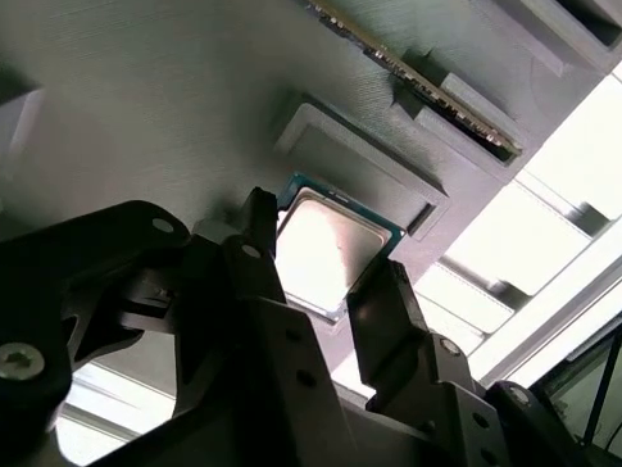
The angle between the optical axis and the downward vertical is 29 degrees.
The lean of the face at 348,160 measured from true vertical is 90 degrees.
